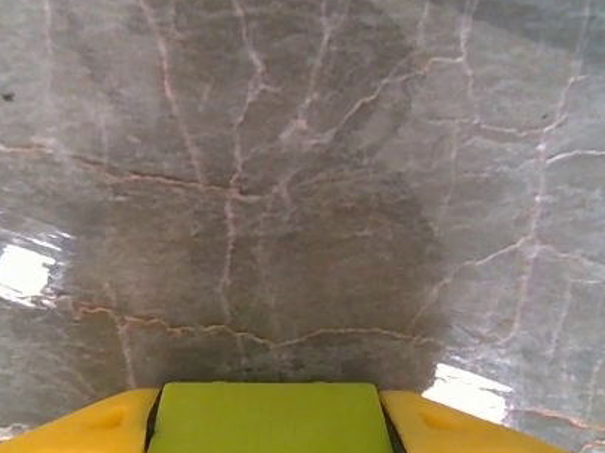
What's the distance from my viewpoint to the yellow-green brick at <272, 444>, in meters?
0.077 m.
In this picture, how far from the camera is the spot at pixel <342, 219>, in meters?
0.087 m.
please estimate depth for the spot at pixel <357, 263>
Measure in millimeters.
89 mm.
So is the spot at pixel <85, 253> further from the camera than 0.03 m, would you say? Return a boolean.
True
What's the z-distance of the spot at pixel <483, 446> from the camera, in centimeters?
7.4 cm.
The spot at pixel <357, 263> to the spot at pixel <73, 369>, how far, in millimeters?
48 mm.
